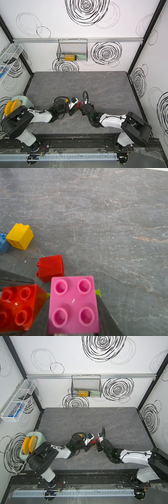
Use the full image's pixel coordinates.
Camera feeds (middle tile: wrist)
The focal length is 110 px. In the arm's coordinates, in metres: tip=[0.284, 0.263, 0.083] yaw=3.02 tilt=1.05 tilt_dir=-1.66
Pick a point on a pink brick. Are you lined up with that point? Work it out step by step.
Pink brick: at (73, 304)
Where the gripper would land if lowered vertically: (73, 301)
Offset right in the image ≈ 0.001 m
Offset up in the image ≈ -0.005 m
Image right, in the arm's axes = (cos(yaw), sin(yaw)) = (cos(3.02), sin(3.02)) = (-0.993, 0.121)
Image up, in the arm's axes = (-sin(yaw), cos(yaw)) = (-0.121, -0.993)
Move = offset right × image right + offset up × image up = 0.001 × (-0.993, 0.121) + (-0.005) × (-0.121, -0.993) = (0.000, 0.005) m
New position = tip + move = (0.284, 0.263) + (0.000, 0.005) = (0.284, 0.268) m
Distance to move = √(0.000² + 0.005²) = 0.005 m
Lined up (within 0.02 m)? 0.005 < 0.02, so yes
